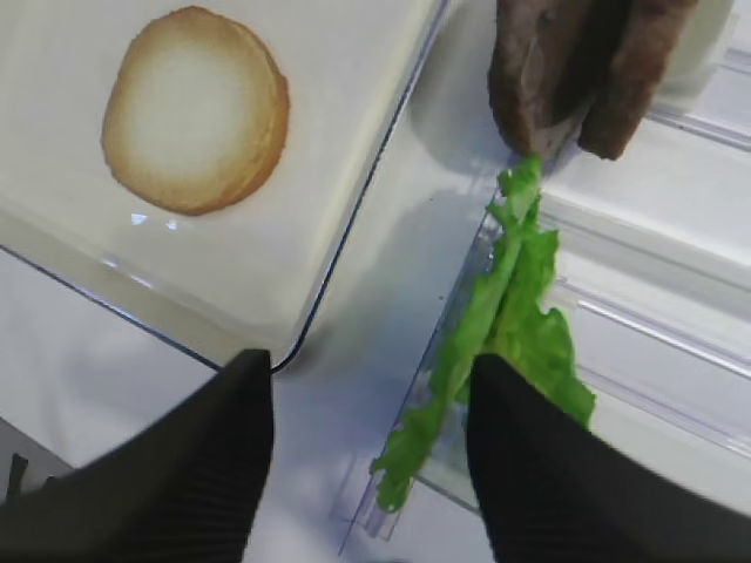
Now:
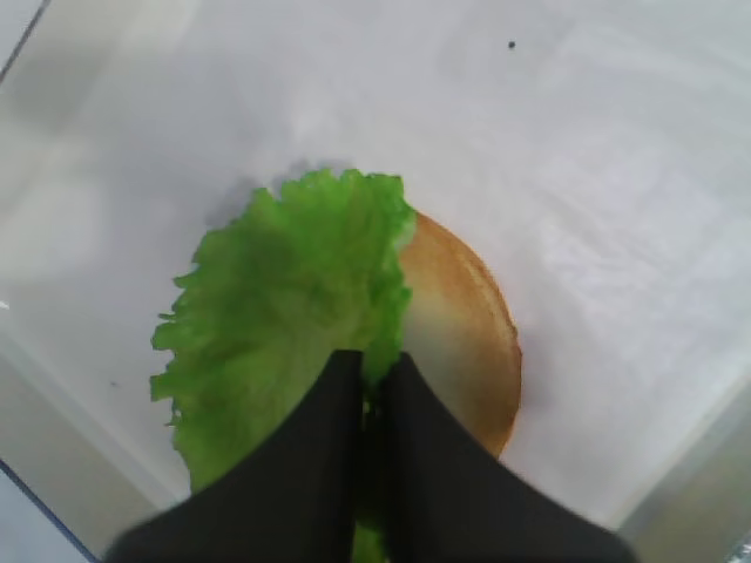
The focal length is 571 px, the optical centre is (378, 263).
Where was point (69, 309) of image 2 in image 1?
[27, 157]
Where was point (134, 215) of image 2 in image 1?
[54, 84]
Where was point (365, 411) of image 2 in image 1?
on the gripper
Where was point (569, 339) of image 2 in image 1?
[309, 62]
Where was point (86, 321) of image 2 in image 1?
[38, 161]
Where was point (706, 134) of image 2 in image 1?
out of view
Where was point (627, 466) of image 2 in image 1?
[355, 124]
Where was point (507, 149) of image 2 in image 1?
out of view
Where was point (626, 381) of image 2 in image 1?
[343, 74]
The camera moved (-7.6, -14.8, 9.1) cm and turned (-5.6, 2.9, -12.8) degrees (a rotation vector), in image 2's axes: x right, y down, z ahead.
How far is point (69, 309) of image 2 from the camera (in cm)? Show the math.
In image 1: (27, 157)
Lens distortion: small
Corrected for the turn = (27, 157) rotated by (5.6, -2.9, 12.8) degrees = (16, 10)
Disparity in y = 10 − 309 = -299 px
Pixels from centre = 10 − 263 = -253 px
Depth = (focal length × move down − pixels from centre × move ahead) ÷ disparity = (571 × (-14.8) − (-253) × 9.1) ÷ (-299) = (-8450.8 − (-2302.3)) ÷ (-299) = -6148.5 ÷ (-299) = 20.6 cm
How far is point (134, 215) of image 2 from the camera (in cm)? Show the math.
In image 1: (54, 84)
Lens distortion: small
Corrected for the turn = (54, 84) rotated by (5.6, -2.9, 12.8) degrees = (58, -63)
Disparity in y = -63 − 215 = -278 px
Pixels from centre = -63 − 263 = -326 px
Depth = (focal length × move down − pixels from centre × move ahead) ÷ disparity = (571 × (-14.8) − (-326) × 9.1) ÷ (-278) = (-8450.8 − (-2966.6)) ÷ (-278) = -5484.2 ÷ (-278) = 19.7 cm
